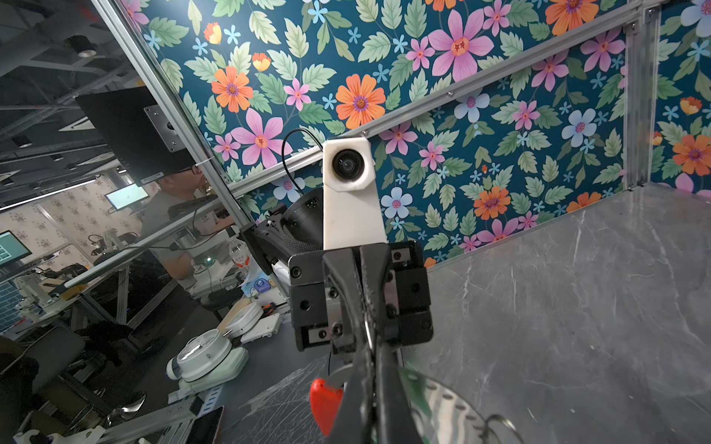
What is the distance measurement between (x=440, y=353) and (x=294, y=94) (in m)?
0.608

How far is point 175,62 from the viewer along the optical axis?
0.538m

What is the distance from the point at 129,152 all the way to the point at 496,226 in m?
0.991

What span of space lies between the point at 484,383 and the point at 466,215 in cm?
41.4

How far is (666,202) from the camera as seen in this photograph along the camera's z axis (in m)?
0.568

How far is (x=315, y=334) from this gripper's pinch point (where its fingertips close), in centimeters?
8.6

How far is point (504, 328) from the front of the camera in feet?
1.552

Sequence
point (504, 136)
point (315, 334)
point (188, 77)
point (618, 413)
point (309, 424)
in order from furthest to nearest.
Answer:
1. point (504, 136)
2. point (188, 77)
3. point (309, 424)
4. point (618, 413)
5. point (315, 334)

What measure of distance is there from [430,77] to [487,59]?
135 mm

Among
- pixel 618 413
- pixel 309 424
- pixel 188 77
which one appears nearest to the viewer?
pixel 618 413

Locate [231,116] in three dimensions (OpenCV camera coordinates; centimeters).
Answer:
(-33.2, -21.6, 58.5)

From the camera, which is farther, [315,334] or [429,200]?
[429,200]

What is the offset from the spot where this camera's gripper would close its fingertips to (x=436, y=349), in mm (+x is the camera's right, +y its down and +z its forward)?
(127, 199, 398)

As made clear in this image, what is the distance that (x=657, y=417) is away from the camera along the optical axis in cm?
30.5

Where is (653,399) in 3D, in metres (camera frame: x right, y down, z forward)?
(0.360, 0.224, 0.319)

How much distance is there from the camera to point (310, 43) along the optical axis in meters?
0.545

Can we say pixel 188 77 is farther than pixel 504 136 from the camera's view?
No

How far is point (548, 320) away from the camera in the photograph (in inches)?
17.85

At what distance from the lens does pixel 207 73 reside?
55.0cm

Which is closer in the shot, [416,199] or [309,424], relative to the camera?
[309,424]

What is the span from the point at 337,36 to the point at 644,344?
2.446 ft

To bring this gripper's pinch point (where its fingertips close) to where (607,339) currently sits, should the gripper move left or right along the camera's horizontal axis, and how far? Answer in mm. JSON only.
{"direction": "right", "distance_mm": 369}

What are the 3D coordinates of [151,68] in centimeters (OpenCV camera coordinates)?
(-46.0, -28.4, 51.7)

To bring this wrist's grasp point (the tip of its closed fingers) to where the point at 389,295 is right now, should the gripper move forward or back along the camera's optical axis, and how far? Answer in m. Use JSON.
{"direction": "forward", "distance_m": 0.078}

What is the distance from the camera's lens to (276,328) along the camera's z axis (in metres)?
0.705

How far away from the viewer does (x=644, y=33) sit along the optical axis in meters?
0.550

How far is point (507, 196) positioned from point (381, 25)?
0.522 metres
